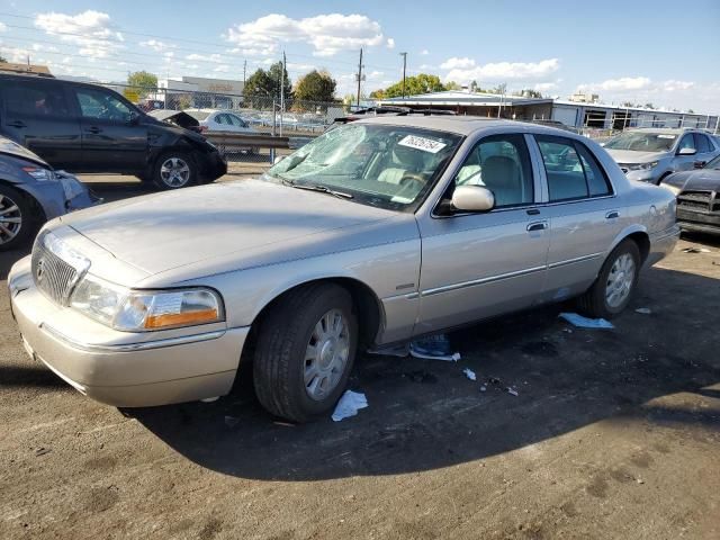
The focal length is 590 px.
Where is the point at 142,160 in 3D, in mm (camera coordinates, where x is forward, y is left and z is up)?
(9625, 3563, 1795)

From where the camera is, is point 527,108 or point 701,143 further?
point 527,108

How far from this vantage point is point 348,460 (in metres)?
2.91

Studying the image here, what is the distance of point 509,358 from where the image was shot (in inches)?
169

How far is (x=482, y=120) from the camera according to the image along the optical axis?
14.3 ft

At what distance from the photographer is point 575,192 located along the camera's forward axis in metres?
4.62

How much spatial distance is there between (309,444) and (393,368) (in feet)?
3.57

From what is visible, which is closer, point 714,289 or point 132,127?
point 714,289

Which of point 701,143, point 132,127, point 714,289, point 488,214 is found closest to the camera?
point 488,214

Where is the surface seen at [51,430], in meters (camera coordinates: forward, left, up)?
(3.00, 1.57, -0.82)

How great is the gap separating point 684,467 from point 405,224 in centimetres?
196

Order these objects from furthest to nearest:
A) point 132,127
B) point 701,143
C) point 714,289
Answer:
point 701,143, point 132,127, point 714,289

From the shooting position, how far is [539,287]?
14.2 feet

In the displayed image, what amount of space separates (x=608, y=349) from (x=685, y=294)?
2316 millimetres

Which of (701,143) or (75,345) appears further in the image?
(701,143)

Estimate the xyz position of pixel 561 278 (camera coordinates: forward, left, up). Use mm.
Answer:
(4516, -1551, -65)

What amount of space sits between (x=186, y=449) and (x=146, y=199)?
5.26ft

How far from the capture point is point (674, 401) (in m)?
3.82

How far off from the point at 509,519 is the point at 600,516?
0.43 m

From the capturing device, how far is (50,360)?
2.73 m

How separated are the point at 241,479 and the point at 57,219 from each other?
189 cm

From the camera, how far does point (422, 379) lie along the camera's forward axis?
3834mm

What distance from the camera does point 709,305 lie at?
5934 mm
